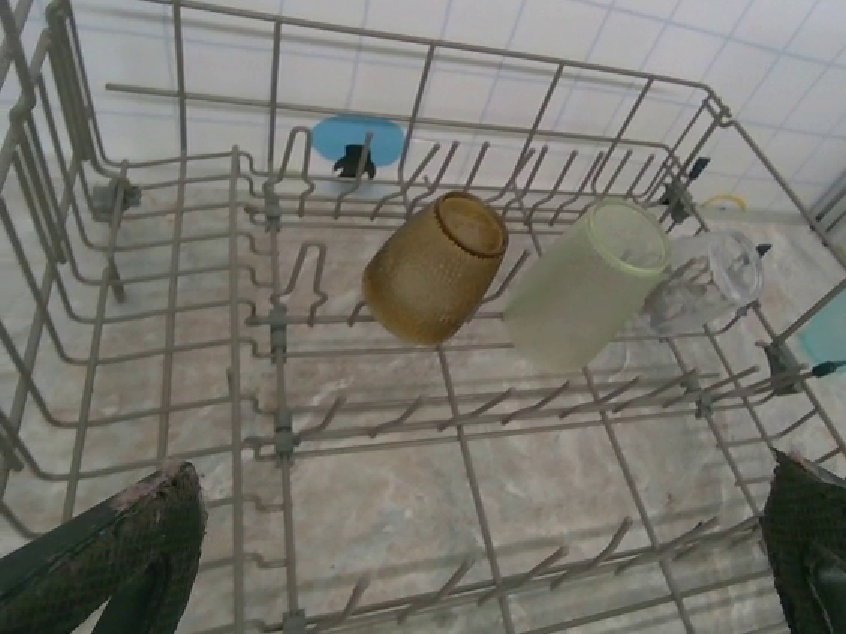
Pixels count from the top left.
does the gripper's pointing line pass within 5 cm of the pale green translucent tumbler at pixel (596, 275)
no
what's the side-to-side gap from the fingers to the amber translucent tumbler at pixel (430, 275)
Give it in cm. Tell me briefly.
3 cm left, more or less.
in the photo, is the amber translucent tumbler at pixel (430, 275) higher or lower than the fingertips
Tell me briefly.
In the photo, the amber translucent tumbler at pixel (430, 275) appears higher than the fingertips.
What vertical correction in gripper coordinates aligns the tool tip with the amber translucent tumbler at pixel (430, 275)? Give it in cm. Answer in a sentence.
For the arm to point straight at the amber translucent tumbler at pixel (430, 275), its up/down shift in the gripper frame is 7 cm down.
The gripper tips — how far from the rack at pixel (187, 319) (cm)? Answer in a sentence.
The fingertips are 37 cm from the rack.
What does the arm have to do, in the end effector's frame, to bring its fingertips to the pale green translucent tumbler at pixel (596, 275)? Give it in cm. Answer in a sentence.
Shift 7 cm right, 8 cm down and 25 cm forward.
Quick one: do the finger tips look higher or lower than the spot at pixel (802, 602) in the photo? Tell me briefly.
The finger tips are higher in the photo.
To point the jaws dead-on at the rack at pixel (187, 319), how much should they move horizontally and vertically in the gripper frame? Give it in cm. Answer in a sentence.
In the gripper's own frame, pointing the fingers straight at the rack at pixel (187, 319) calls for a shift of 21 cm left and 13 cm down.
